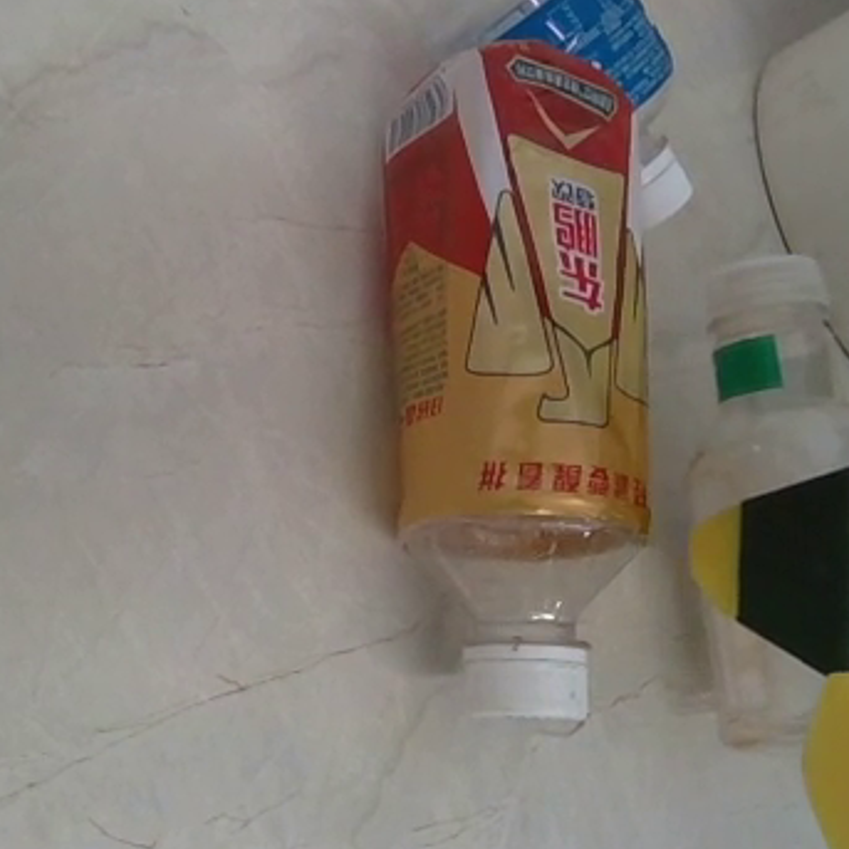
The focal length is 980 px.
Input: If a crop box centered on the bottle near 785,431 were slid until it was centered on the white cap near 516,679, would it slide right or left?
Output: left
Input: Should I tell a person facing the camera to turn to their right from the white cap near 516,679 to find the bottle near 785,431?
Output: no
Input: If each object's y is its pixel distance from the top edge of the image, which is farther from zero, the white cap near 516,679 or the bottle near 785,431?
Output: the white cap
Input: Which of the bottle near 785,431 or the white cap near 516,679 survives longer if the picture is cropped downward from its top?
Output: the white cap
